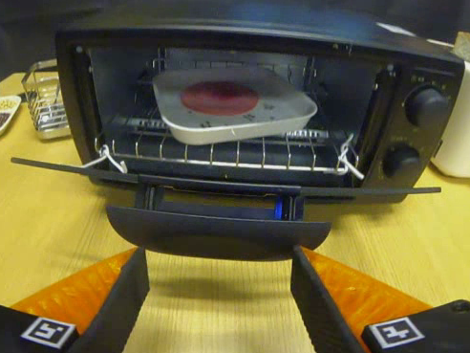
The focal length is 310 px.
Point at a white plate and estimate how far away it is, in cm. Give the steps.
Pixel: (280, 111)
Opposite edges: (159, 108), (311, 101)
Apparent size = sqrt((311 - 159)**2 + (108 - 101)**2) = 152 px
Actual size ~ 14.4 cm
Distance from the camera = focal length * actual size / apparent size = 310 * 14.4 / 152 = 29.4 cm
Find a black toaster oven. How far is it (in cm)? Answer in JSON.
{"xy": [280, 34], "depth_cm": 16.7}
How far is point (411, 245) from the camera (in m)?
0.233
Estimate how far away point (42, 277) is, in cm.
20.0
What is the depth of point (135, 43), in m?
0.171
